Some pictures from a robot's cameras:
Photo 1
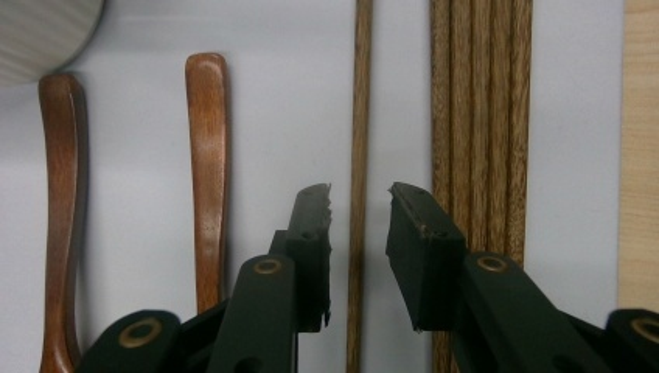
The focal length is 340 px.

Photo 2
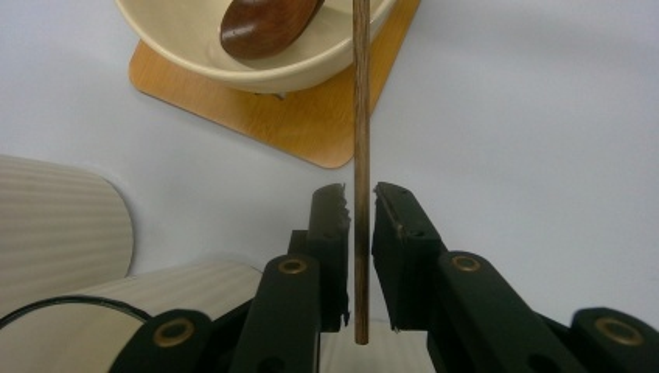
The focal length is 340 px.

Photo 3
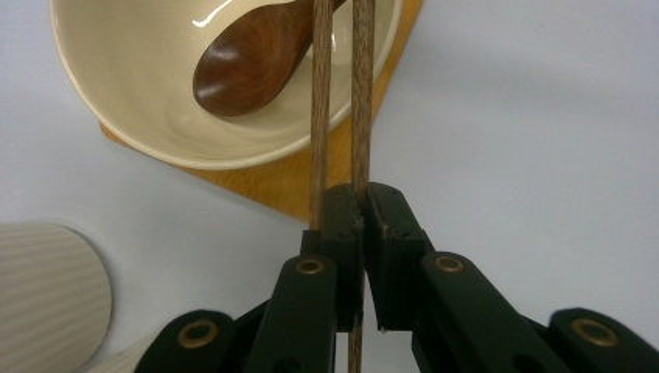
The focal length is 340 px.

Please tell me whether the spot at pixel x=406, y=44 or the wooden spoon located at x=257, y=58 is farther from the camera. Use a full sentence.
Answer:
Of the spot at pixel x=406, y=44 and the wooden spoon located at x=257, y=58, the one farther from the camera is the spot at pixel x=406, y=44.
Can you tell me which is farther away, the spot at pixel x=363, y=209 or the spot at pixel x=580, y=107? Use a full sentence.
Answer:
From the camera's viewpoint, the farther of the spot at pixel x=363, y=209 and the spot at pixel x=580, y=107 is the spot at pixel x=580, y=107.
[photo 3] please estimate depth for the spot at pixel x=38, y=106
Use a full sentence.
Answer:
The range from the camera to the spot at pixel x=38, y=106 is 191 millimetres.
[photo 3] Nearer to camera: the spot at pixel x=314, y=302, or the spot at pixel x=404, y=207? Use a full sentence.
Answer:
Of the spot at pixel x=314, y=302 and the spot at pixel x=404, y=207, the camera is closer to the spot at pixel x=314, y=302.
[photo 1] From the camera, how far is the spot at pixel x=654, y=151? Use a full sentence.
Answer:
The depth of the spot at pixel x=654, y=151 is 131 millimetres.
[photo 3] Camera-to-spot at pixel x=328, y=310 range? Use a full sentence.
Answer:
From where the picture was taken, the spot at pixel x=328, y=310 is about 61 millimetres away.
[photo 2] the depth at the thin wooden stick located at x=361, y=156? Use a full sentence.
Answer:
The camera sees the thin wooden stick located at x=361, y=156 at a depth of 85 millimetres.
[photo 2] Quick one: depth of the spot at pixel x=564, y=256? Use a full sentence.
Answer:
Looking through the camera, the spot at pixel x=564, y=256 is about 169 millimetres away.
